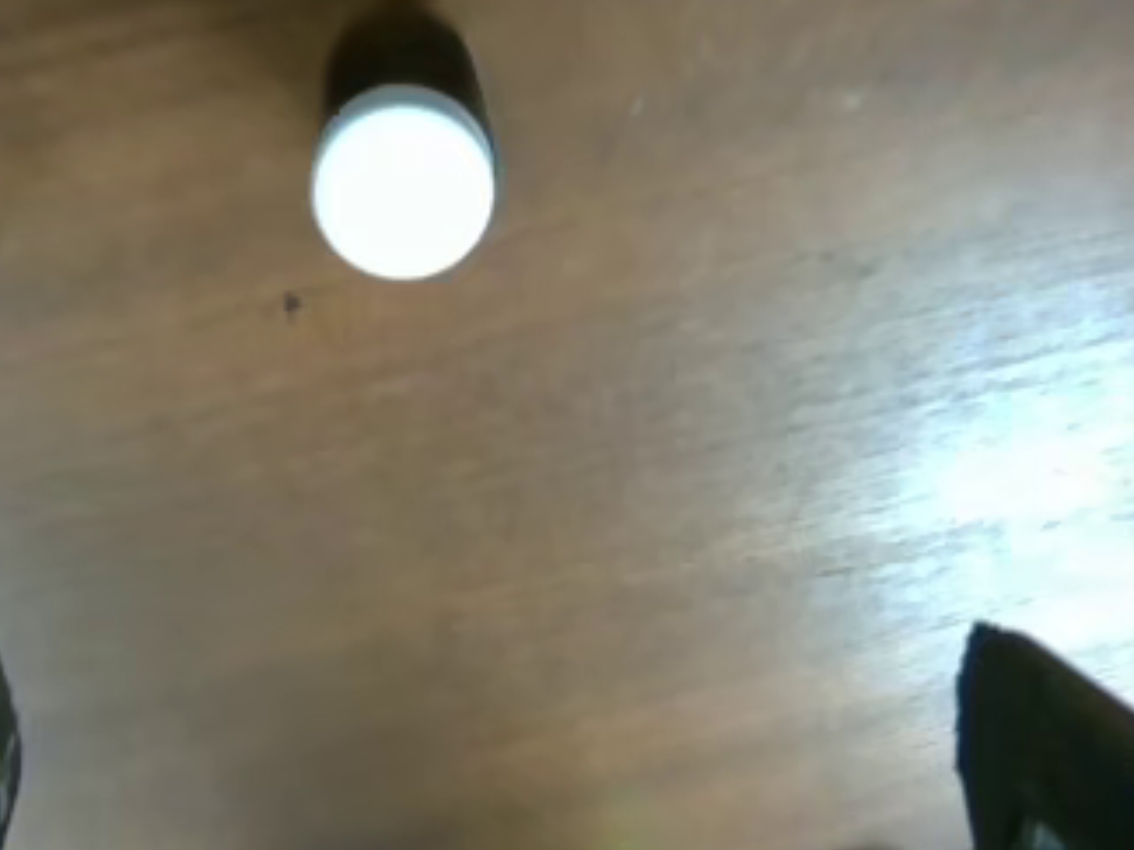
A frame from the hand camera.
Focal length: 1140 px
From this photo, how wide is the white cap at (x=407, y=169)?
3 cm
